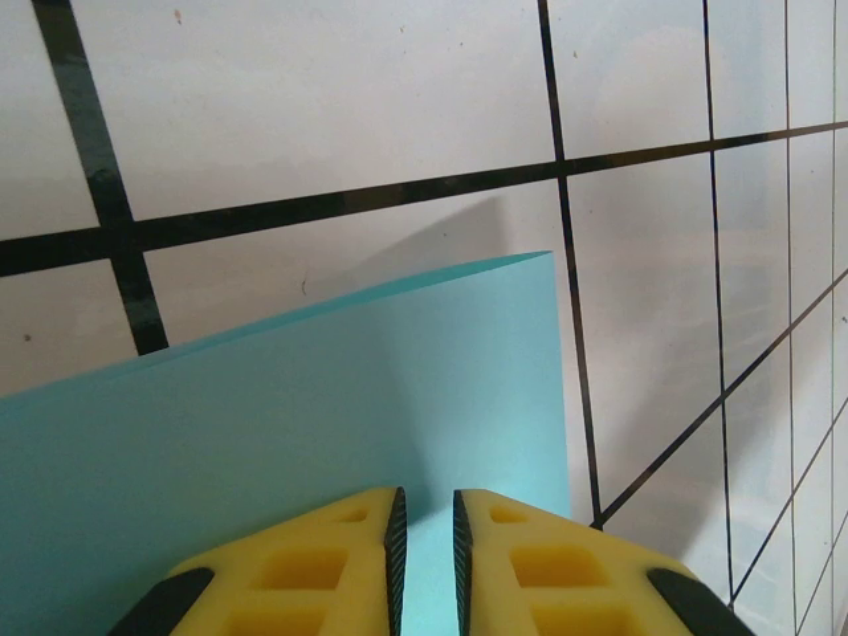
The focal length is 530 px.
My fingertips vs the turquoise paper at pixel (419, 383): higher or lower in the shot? lower
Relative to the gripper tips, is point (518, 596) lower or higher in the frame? lower
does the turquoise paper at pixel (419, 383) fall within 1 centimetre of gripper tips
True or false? false
